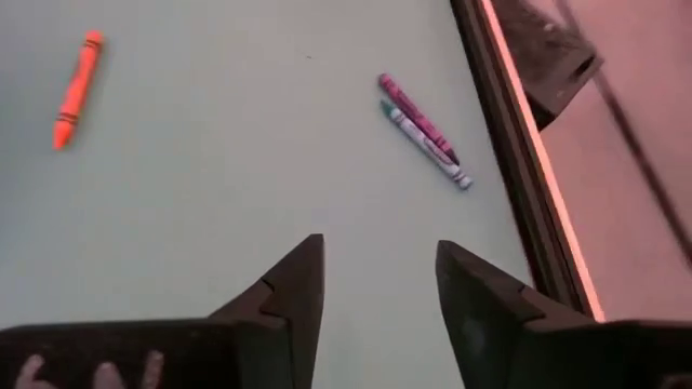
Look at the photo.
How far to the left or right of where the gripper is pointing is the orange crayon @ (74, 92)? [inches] left: 7.4 inches
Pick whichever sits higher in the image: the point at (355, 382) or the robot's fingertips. the robot's fingertips
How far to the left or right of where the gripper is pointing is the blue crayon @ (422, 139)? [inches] right: 1.6 inches
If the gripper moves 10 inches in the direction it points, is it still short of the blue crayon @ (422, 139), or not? no
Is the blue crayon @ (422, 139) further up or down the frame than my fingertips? up
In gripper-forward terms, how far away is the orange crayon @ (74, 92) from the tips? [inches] 5.4 inches
